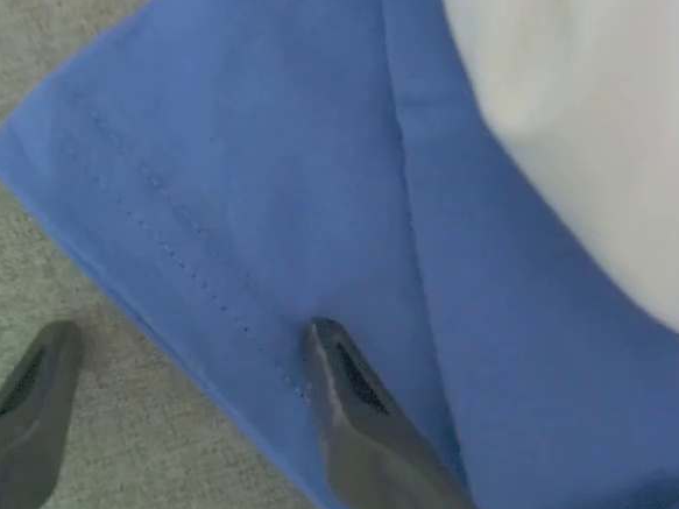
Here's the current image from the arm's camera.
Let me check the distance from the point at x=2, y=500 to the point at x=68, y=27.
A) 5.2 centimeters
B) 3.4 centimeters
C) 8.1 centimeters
C
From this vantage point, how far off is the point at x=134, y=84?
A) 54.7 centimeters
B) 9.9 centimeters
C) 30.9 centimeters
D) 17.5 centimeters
B
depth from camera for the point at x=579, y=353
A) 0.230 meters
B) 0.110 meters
B
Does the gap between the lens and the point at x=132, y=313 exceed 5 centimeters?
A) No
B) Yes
B
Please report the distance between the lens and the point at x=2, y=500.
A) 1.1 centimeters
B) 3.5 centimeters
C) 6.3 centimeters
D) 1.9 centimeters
C
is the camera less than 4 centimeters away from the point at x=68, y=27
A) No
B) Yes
A
